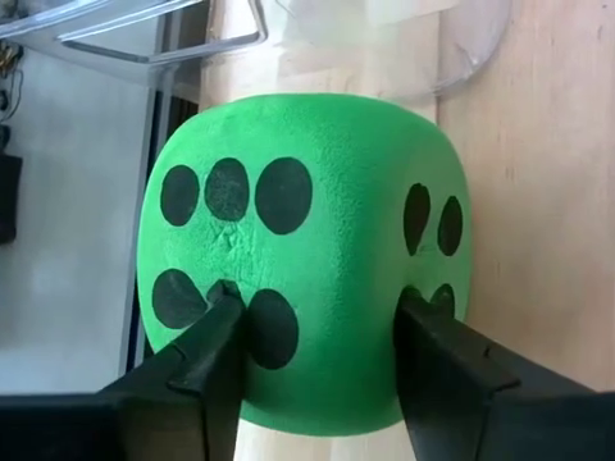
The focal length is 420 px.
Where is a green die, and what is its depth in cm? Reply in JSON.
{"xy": [296, 250], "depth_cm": 8.7}
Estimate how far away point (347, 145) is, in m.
0.087
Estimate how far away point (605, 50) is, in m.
0.112
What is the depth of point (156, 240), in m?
0.111
